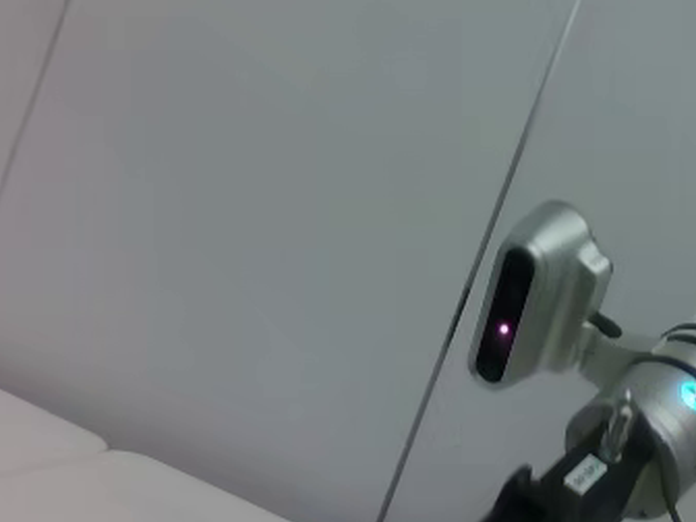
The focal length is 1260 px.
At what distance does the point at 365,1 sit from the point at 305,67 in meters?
0.065

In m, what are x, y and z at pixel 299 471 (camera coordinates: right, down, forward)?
(-0.035, 0.151, 0.920)

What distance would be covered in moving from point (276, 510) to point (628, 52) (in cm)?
41.0

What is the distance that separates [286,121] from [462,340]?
0.670ft

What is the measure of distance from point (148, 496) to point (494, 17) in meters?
0.399

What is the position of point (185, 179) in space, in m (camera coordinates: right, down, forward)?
(-0.119, -0.061, 0.943)

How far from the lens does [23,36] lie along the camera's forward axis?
0.980m

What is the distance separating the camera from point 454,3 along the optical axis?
879 millimetres

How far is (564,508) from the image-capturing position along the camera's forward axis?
527 mm

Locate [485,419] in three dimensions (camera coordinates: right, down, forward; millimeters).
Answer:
(96, 111, 878)

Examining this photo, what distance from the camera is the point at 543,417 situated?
0.865m

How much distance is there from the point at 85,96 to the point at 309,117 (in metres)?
0.177

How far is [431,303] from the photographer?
0.888 metres

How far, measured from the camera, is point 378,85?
897 millimetres

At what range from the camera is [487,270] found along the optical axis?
875 mm

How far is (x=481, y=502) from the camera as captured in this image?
2.884 ft

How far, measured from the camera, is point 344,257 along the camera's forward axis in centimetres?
90.7

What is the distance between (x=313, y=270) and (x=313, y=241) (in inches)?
0.83
